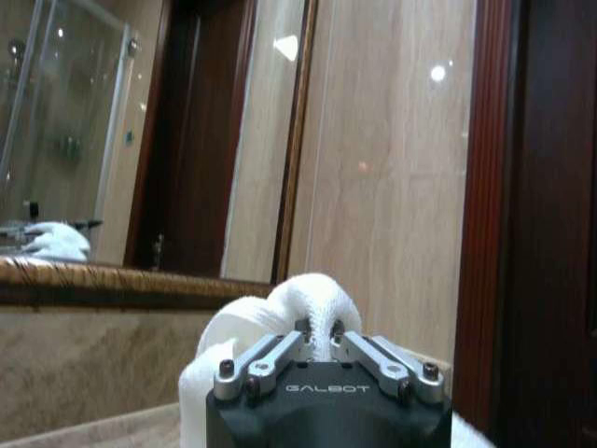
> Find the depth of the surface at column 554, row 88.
Looks like 60.0 cm.
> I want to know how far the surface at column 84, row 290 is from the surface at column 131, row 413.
Just about 15.2 cm.
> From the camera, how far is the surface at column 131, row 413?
The camera is 44.3 cm from the surface at column 131, row 413.
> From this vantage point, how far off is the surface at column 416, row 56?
Its depth is about 71.0 cm.
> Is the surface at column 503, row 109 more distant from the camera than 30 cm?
yep
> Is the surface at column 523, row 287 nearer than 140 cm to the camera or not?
yep
